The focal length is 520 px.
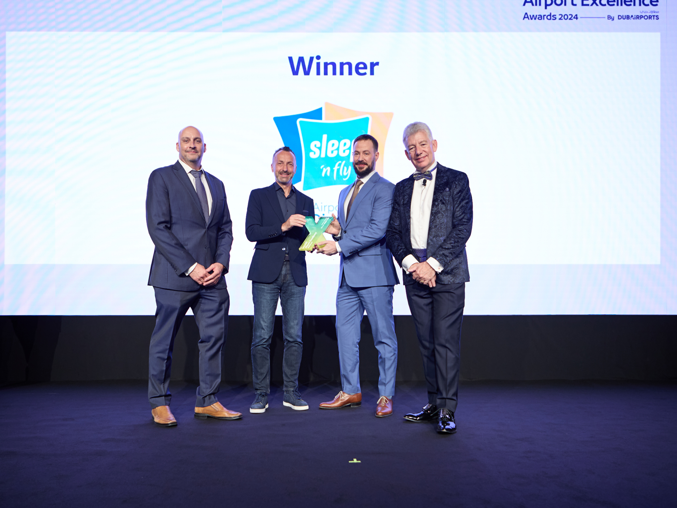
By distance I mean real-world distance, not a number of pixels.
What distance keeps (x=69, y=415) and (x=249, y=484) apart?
66.7 inches

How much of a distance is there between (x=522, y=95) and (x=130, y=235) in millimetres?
3210

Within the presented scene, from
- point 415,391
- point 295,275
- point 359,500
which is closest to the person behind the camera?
point 359,500

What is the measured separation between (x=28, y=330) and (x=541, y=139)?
432cm

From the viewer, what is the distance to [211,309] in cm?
292

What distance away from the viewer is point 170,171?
2874 millimetres

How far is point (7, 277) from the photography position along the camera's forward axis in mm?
3948

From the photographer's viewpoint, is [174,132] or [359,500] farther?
[174,132]

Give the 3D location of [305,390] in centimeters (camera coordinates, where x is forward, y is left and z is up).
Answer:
(380, 24, -101)

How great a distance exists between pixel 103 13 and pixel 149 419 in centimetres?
308

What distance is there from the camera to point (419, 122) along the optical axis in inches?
118

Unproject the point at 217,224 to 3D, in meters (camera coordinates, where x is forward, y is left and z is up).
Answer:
(3.04, 0.71, 0.17)

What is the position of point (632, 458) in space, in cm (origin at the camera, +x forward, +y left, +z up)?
(222, -126, -87)

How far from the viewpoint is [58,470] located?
2.03 metres

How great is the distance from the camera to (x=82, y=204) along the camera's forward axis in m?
3.91

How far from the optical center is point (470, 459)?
217 cm

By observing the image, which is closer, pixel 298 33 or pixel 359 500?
pixel 359 500

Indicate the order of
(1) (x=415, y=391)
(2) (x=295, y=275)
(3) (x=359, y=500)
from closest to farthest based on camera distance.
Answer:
(3) (x=359, y=500)
(2) (x=295, y=275)
(1) (x=415, y=391)

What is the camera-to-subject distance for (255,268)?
125 inches

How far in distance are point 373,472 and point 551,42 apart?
354 centimetres

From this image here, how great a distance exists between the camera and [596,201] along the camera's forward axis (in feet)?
13.2

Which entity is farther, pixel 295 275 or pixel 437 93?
pixel 437 93

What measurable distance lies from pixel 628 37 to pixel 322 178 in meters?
2.62
